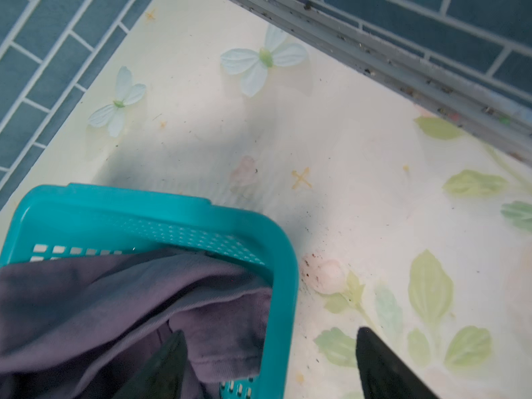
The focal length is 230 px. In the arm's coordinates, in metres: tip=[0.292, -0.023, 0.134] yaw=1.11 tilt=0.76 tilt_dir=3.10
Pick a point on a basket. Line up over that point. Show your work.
Basket: pixel (74, 220)
Going straight down, the gripper lands at: (285, 319)
Offset right in the image ≈ -0.202 m
Offset up in the image ≈ 0.061 m
Image right, in the arm's axes = (cos(yaw), sin(yaw)) = (cos(1.11), sin(1.11)) = (0.445, 0.896)
Image up, in the arm's axes = (-sin(yaw), cos(yaw)) = (-0.896, 0.445)
Move = offset right × image right + offset up × image up = -0.202 × (0.445, 0.896) + 0.061 × (-0.896, 0.445) = (-0.145, -0.154) m
New position = tip + move = (0.292, -0.023) + (-0.145, -0.154) = (0.147, -0.177) m
Distance to move = √((-0.145)² + (-0.154)²) = 0.212 m
Lined up before moving (within 0.02 m)? 0.212 ≥ 0.02, so no
